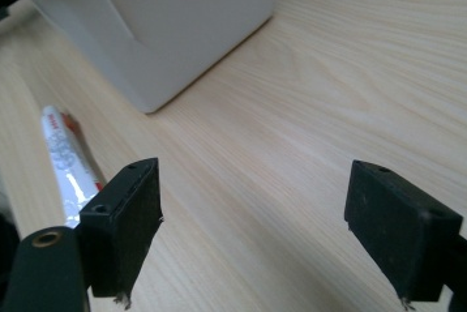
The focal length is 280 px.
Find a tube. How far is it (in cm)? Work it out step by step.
Location: (69, 169)
Endpoints: (53, 168), (85, 160)
Apparent span = sqrt((85 - 53)^2 + (168 - 160)^2) = 33 px
Physical span ≈ 2.6 cm
Depth = focal length * physical span / apparent span = 280 * 2.6 / 33 = 22.1 cm
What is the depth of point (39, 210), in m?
0.22
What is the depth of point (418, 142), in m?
0.17
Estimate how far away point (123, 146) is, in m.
0.23
